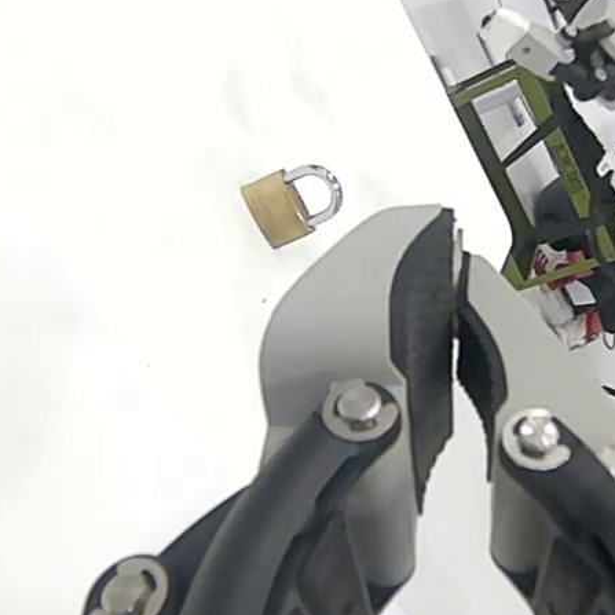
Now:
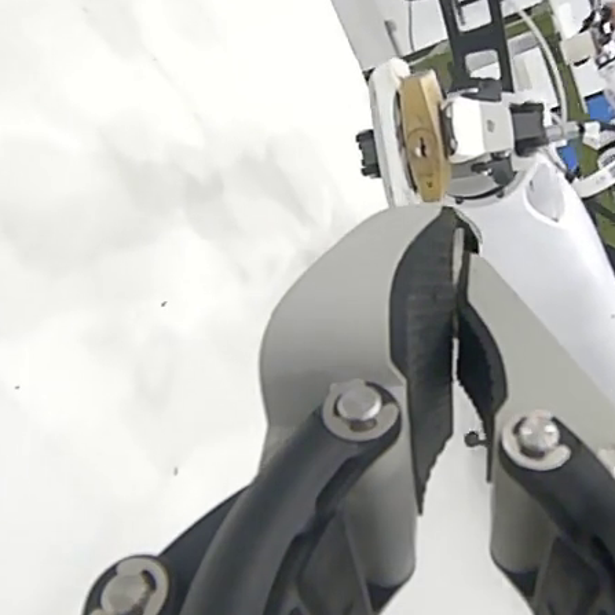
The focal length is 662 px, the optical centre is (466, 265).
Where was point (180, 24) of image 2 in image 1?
[268, 55]
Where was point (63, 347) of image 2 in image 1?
[173, 332]
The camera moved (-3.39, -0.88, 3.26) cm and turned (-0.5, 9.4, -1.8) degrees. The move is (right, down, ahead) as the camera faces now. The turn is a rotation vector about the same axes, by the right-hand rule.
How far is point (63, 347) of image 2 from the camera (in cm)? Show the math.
Same point in image 1: (173, 332)
Lens distortion: too large to triangulate
Estimated depth ≈ 27.9 cm
